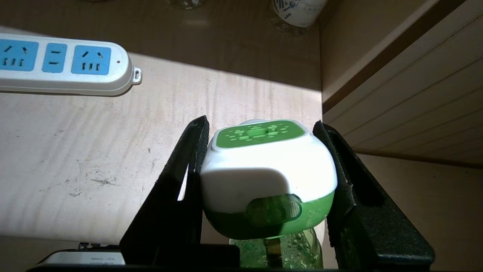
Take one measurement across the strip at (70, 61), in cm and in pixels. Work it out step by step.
Actual span: about 5.5 cm
Opposite edges: (69, 93), (71, 39)
Apparent span = sqrt((71 - 69)^2 + (93 - 39)^2) = 54 px
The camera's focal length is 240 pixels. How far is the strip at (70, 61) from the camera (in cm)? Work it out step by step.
Depth = focal length * actual span / apparent span = 240 * 5.5 / 54 = 24.4 cm
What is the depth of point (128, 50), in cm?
28.8
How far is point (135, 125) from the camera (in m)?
0.263
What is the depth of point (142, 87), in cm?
27.8
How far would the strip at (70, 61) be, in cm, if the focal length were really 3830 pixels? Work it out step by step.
Depth = focal length * actual span / apparent span = 3830 * 5.5 / 54 = 390.1 cm
